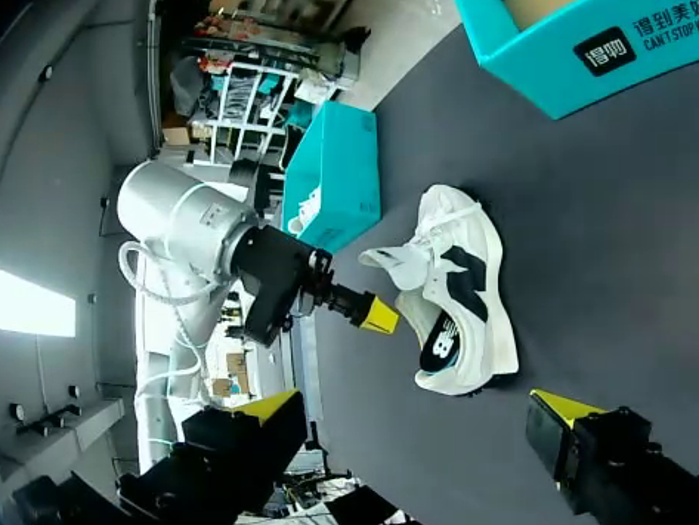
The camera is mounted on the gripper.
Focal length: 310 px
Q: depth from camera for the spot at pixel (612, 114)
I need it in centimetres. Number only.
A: 21.7
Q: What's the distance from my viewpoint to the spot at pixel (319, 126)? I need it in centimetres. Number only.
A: 76.9
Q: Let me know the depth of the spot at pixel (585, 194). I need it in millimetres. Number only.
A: 255
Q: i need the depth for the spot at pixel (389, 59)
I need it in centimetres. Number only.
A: 238.8
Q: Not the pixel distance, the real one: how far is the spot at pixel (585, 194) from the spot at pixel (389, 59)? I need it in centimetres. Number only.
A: 277.2
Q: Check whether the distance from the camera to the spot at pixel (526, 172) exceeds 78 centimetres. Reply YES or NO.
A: NO
